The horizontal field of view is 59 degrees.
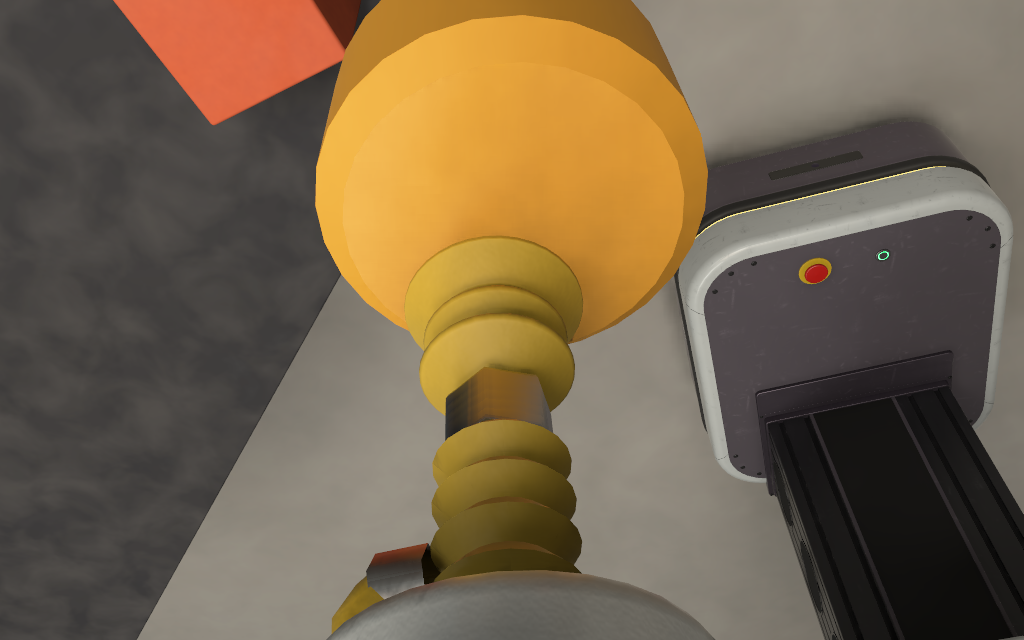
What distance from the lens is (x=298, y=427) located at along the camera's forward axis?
6.072 ft

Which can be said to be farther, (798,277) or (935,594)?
(798,277)

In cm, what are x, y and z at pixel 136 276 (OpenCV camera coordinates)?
(-25.1, -2.9, 60.1)

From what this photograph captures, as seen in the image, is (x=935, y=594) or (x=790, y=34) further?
(x=790, y=34)

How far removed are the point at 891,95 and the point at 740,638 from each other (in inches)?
63.27

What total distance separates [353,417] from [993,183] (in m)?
1.263

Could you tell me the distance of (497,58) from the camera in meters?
0.103

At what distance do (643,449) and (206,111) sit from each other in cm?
160.7

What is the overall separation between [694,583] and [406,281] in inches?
90.88

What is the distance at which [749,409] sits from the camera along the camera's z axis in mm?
1508

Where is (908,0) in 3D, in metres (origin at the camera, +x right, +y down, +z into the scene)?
(0.583, -0.470, 1.322)

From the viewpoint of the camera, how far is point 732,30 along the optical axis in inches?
52.77

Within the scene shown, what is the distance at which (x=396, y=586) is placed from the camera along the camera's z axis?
9.2cm

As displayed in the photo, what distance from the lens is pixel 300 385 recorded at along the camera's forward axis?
177.4 centimetres

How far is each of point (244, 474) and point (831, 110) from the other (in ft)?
4.499

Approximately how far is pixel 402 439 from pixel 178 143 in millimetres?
1395

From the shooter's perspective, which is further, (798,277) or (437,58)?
(798,277)

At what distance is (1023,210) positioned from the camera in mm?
1574

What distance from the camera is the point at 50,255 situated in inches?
23.11

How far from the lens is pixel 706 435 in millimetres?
1919

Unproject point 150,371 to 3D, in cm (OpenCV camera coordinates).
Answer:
(-26.4, 3.8, 65.6)

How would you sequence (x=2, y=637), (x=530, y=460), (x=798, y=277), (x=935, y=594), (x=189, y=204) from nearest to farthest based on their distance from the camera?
(x=530, y=460) → (x=189, y=204) → (x=2, y=637) → (x=935, y=594) → (x=798, y=277)

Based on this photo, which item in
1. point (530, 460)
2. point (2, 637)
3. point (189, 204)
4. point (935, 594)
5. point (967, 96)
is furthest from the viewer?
point (967, 96)
